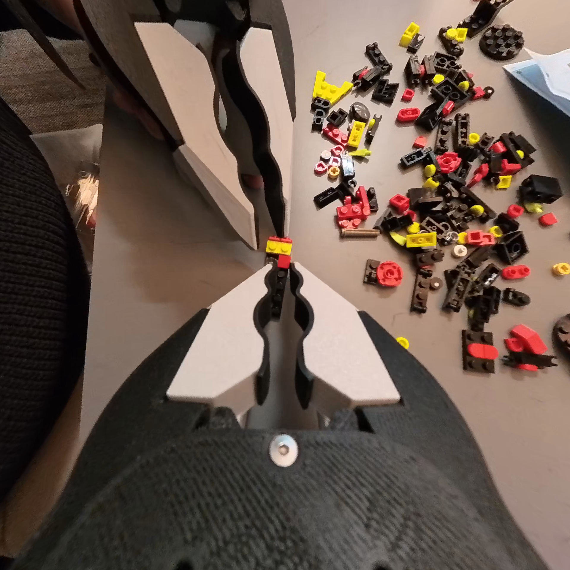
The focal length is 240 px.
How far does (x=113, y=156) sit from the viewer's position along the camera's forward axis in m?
0.184

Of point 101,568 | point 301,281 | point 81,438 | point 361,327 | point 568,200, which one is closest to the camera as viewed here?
point 101,568

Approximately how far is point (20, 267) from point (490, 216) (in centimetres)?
29.6

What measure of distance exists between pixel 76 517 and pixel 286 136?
16.1cm

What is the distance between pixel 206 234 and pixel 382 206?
12.6 cm

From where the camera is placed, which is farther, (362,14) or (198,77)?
(362,14)

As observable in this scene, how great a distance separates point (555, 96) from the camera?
6.65 inches

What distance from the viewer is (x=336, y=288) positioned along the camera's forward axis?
0.158 m

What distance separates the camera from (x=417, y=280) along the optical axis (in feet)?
0.505

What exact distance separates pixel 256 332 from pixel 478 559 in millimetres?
67

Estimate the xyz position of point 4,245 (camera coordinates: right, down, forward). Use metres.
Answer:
(-0.162, -0.023, 0.139)

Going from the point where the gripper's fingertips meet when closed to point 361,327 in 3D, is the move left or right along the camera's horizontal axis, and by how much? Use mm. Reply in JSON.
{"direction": "right", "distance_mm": 28}

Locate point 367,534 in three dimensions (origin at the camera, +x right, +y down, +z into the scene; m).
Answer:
(0.014, 0.041, 0.040)

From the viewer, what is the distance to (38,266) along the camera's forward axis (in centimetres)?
15.0

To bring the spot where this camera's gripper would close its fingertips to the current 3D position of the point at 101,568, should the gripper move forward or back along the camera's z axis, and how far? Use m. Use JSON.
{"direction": "back", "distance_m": 0.116}

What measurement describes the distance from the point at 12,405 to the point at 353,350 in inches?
7.90

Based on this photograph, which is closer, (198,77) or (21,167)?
(198,77)

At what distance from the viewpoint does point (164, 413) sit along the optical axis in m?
0.060

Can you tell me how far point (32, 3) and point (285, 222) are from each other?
20.1 centimetres

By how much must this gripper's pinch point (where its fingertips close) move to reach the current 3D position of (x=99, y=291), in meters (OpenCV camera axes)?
(-0.126, 0.019, 0.009)

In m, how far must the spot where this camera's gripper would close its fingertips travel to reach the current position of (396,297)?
0.076

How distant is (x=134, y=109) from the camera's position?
0.139m

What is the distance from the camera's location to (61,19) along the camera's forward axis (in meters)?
0.131

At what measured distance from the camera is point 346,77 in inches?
7.63

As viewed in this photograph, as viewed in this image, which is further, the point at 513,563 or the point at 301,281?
the point at 301,281

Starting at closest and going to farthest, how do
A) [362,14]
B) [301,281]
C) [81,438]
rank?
[301,281] → [81,438] → [362,14]

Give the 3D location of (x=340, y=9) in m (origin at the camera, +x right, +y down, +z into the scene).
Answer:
(0.049, -0.240, 0.209)
